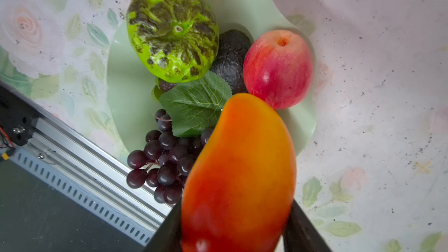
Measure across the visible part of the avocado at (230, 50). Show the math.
Physical span ~ 5.4 cm
Edge pixels: (228, 84), (232, 29)
Span in pixels = sqrt((232 - 228)**2 + (84 - 29)**2) = 55 px
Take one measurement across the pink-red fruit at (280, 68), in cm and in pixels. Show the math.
Physical span ~ 5.8 cm
Edge pixels: (249, 48), (310, 87)
Span in pixels = sqrt((310 - 249)**2 + (87 - 48)**2) = 72 px
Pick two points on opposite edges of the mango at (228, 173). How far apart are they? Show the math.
Physical span ~ 4.9 cm
Edge pixels: (190, 173), (296, 175)
Span in pixels = sqrt((296 - 190)**2 + (175 - 173)**2) = 106 px
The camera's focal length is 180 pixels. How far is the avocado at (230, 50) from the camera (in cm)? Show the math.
Distance from the camera = focal length * physical span / span in pixels = 180 * 5.4 / 55 = 17.7 cm
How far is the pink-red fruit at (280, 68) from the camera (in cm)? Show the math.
Distance from the camera = focal length * physical span / span in pixels = 180 * 5.8 / 72 = 14.5 cm
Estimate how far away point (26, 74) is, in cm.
27.3
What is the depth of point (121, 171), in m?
0.306
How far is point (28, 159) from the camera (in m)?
0.315
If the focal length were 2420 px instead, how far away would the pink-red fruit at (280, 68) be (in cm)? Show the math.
Distance from the camera = focal length * physical span / span in pixels = 2420 * 5.8 / 72 = 194.9 cm
